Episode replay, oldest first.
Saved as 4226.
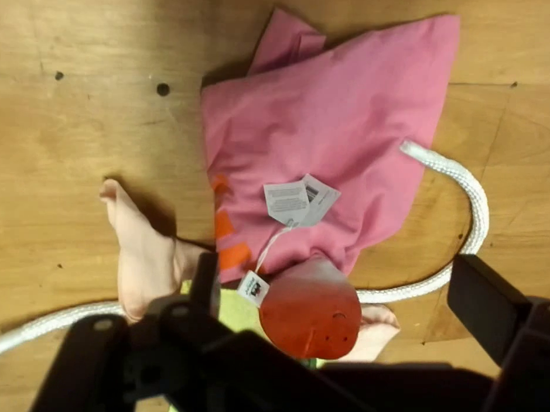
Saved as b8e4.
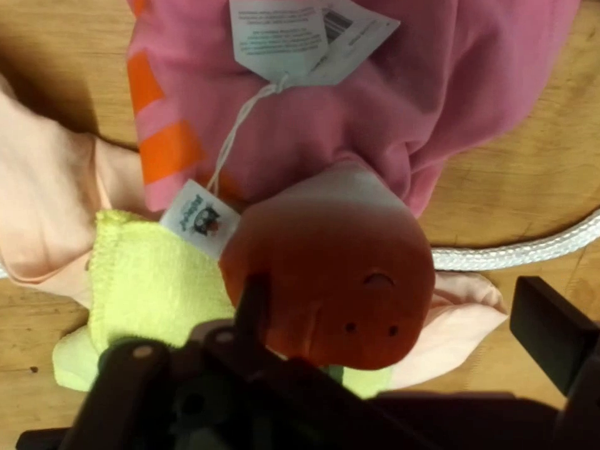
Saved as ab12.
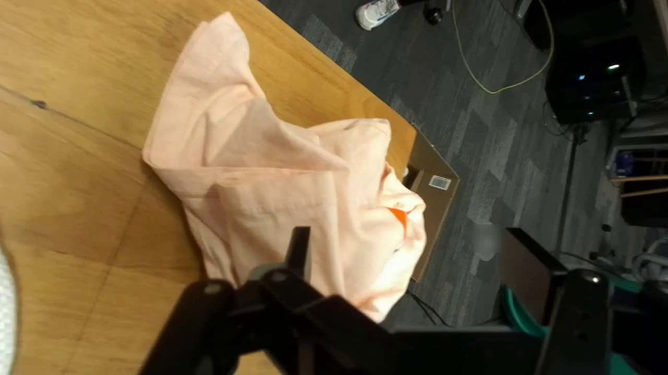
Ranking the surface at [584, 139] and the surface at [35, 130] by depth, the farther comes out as the surface at [584, 139].
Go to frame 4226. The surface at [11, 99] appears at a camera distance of 290 millimeters.
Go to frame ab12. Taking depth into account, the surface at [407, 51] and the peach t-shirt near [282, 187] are 1685 millimeters apart.
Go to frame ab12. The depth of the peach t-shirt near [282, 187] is 224 millimeters.
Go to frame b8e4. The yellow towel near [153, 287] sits 196 millimeters from the camera.
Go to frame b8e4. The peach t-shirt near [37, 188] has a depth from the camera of 199 millimeters.
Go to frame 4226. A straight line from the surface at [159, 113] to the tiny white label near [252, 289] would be 149 millimeters long.
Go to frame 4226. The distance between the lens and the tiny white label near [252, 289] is 313 millimeters.
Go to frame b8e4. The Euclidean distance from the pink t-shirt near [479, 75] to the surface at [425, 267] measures 91 millimeters.
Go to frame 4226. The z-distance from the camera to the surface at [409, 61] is 335 millimeters.
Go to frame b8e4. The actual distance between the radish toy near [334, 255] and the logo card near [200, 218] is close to 49 millimeters.
